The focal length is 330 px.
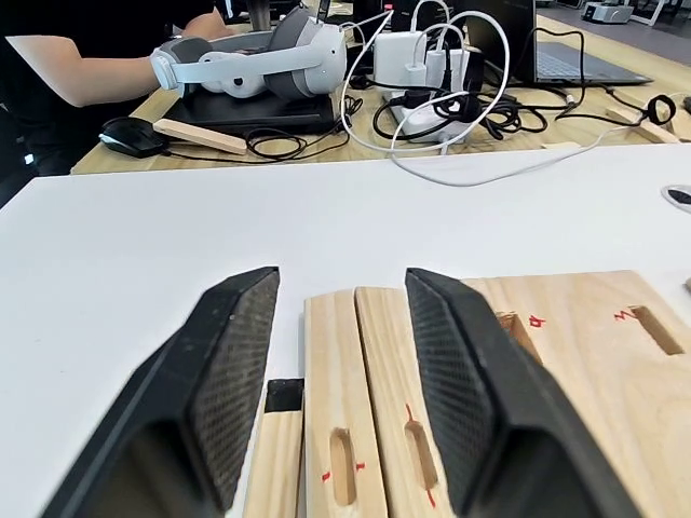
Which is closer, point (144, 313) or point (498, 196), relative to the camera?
point (144, 313)

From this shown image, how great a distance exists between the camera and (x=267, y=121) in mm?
482

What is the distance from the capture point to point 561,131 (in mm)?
497

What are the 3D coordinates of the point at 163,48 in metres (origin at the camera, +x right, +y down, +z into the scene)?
(-0.263, -0.320, 0.479)

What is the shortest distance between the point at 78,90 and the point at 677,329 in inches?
35.31

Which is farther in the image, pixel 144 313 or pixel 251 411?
pixel 144 313

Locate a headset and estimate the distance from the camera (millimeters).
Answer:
[254, 59], 460 millimeters

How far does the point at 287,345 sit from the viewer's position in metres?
0.23

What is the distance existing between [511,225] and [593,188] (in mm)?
132

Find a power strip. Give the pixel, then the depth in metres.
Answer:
[435,131], 0.445 metres

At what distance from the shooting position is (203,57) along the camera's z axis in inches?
20.87

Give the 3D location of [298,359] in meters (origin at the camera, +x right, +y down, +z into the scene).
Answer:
(-0.030, 0.063, 0.220)

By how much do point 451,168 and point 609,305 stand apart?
0.24 metres

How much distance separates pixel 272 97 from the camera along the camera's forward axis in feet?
1.75

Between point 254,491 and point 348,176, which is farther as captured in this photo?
point 348,176

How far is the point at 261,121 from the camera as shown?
18.96 inches

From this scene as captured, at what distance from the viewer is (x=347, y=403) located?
7.06 inches

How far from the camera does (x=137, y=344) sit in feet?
0.76

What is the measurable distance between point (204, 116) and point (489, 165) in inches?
16.19
